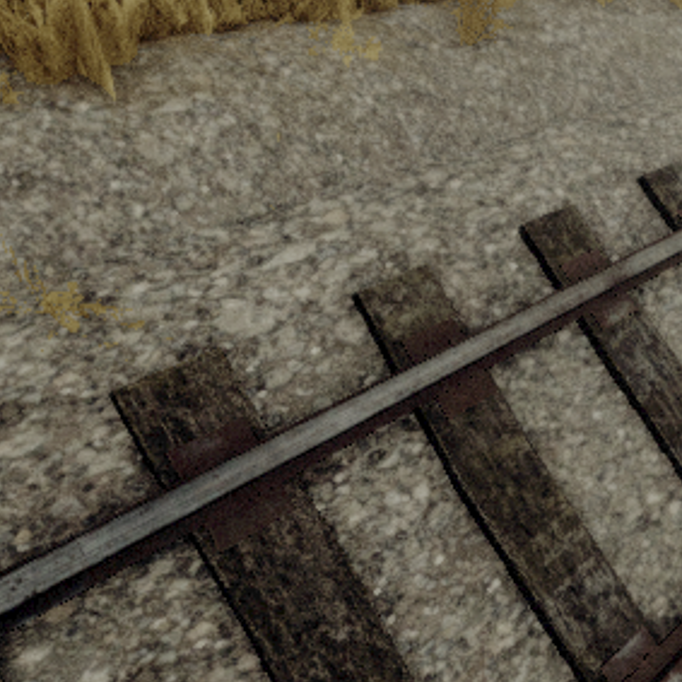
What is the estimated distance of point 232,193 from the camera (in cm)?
360

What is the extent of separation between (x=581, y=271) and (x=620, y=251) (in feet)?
1.32

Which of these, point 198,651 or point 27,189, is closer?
point 198,651

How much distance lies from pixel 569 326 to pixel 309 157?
152 cm

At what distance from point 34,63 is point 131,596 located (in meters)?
2.28

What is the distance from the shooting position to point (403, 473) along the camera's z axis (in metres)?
3.15

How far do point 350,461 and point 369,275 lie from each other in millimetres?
856

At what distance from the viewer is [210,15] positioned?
414 centimetres

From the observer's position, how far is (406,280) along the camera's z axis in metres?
3.45

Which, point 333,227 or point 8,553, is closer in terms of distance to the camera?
point 8,553

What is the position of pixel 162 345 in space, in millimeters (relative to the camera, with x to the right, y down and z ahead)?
(-631, 9, 3067)

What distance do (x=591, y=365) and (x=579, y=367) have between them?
8 centimetres

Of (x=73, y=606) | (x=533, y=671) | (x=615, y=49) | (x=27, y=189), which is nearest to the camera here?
(x=73, y=606)

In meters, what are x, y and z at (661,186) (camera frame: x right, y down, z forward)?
(1.91, -0.92, 4.28)

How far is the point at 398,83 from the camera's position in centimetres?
421

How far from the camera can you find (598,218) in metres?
4.09

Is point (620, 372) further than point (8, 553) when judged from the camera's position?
Yes

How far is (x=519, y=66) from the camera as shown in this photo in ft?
15.1

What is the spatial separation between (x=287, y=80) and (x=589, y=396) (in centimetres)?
219

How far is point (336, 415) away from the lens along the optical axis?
290cm

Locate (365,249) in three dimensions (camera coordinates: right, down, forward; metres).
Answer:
(0.13, -0.42, 3.53)

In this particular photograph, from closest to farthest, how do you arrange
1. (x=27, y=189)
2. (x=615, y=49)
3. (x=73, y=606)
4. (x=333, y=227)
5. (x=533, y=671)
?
(x=73, y=606), (x=533, y=671), (x=27, y=189), (x=333, y=227), (x=615, y=49)

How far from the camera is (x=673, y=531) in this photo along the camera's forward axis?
135 inches
